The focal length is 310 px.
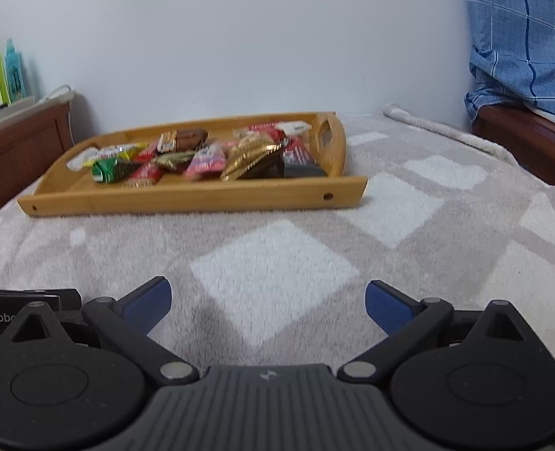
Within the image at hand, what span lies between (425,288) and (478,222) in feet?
0.326

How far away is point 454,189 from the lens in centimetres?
27.9

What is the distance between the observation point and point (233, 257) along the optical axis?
0.222m

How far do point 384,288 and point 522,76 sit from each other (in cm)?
65.0

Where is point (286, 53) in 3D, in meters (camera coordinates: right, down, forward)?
(0.022, -0.359, 0.590)

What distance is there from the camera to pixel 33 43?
1.796 feet

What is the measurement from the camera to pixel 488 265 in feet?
0.629

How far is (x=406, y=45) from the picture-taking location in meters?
0.558

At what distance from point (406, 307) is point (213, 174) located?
250 millimetres

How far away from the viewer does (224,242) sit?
0.236 metres

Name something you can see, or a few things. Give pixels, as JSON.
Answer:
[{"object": "blue checked cloth", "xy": [533, 20]}]

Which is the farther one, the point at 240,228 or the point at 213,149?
the point at 213,149

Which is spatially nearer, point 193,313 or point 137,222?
point 193,313

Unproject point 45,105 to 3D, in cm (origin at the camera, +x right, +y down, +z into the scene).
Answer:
(-50.9, -25.3, 51.3)

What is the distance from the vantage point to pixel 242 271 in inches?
8.26

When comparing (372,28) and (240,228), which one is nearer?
(240,228)

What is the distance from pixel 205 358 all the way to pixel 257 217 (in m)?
0.132

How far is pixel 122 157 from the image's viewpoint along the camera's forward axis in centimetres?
32.6
